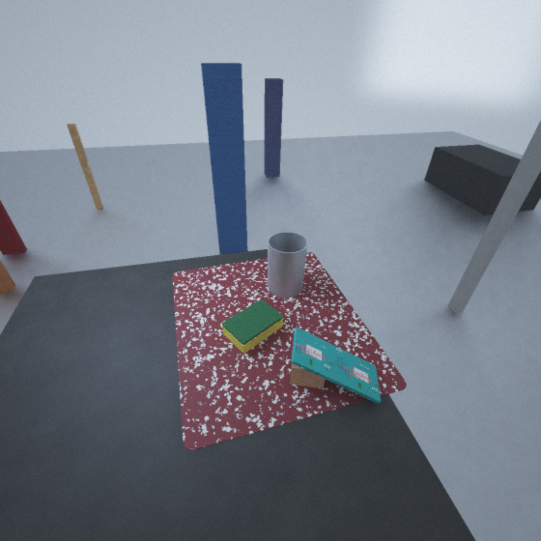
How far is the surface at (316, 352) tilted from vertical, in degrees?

63 degrees

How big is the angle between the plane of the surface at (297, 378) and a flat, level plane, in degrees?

90 degrees

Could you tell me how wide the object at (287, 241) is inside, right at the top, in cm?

8.5 cm

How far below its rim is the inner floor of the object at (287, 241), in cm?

12.7 cm

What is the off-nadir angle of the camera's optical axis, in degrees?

53 degrees

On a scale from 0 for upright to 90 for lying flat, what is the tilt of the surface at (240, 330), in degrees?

89 degrees

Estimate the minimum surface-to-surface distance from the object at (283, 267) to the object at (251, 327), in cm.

5.6 cm

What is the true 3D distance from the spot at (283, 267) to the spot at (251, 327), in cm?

15.0 cm

